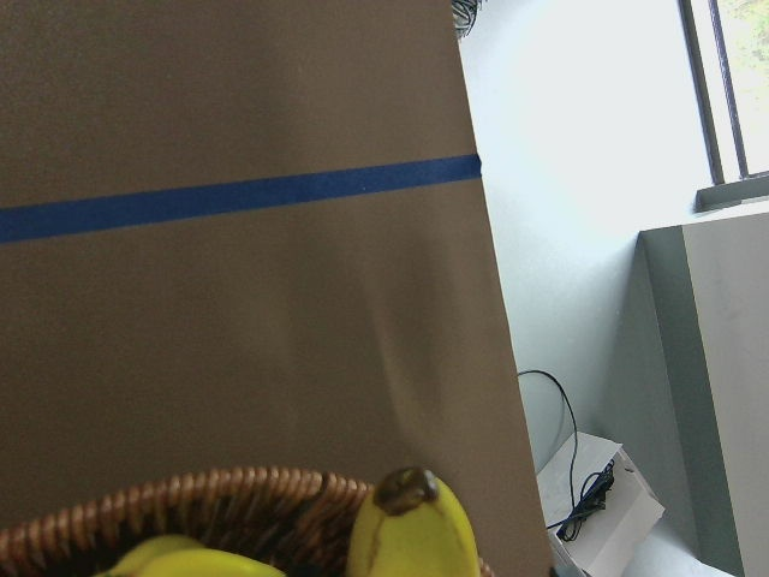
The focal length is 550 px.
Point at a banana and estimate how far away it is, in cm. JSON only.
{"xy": [412, 531], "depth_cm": 13.7}
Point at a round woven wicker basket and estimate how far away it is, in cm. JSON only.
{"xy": [284, 517], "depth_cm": 15.9}
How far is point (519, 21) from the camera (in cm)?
114.6
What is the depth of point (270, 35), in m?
0.199
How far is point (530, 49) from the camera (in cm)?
115.4
